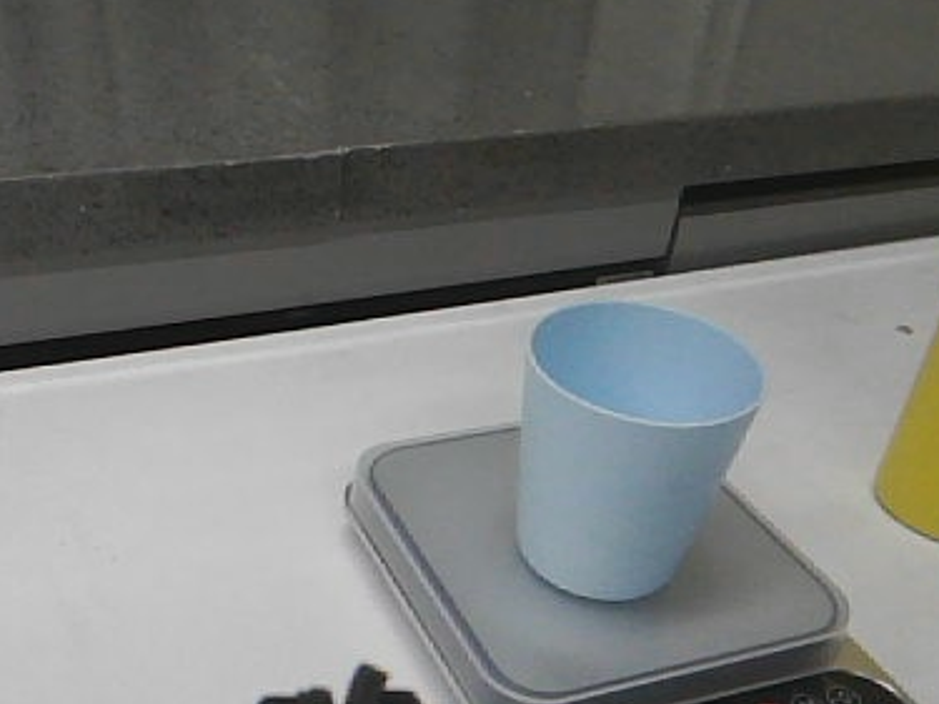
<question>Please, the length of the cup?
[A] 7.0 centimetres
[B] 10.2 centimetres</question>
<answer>[B] 10.2 centimetres</answer>
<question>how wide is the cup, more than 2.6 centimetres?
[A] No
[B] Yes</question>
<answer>[B] Yes</answer>
